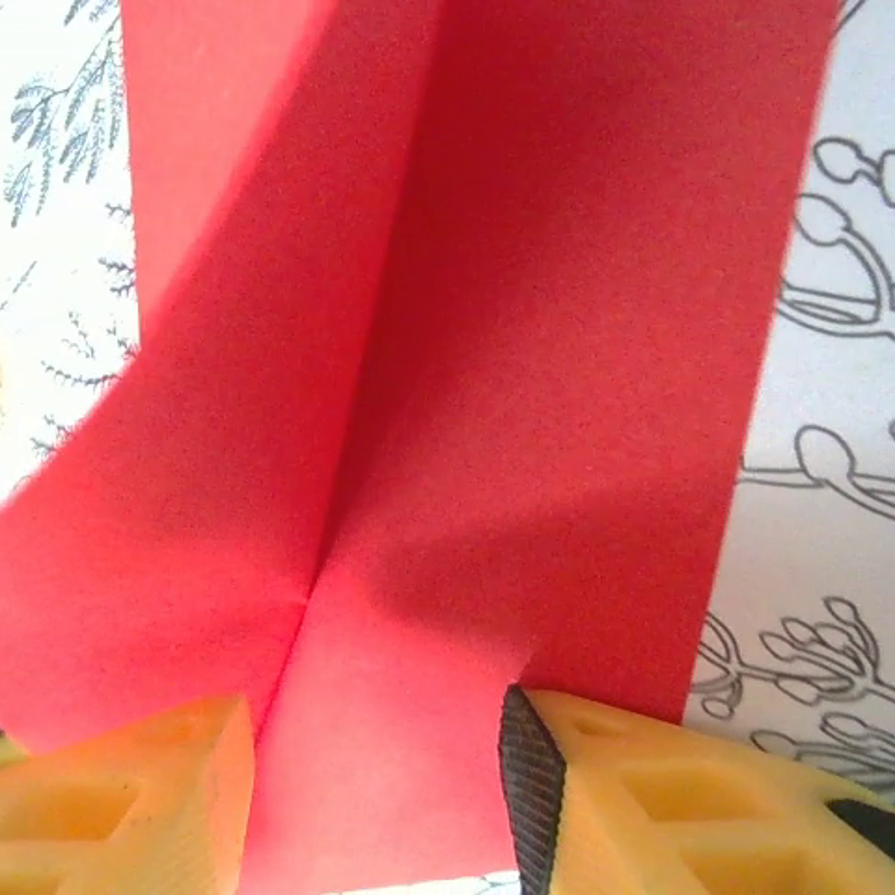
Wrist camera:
- Needed: the hand-frame displacement taking the fingertips to the red paper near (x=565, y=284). Roughly is fine.
- 2 cm to the right, 5 cm up and 1 cm forward
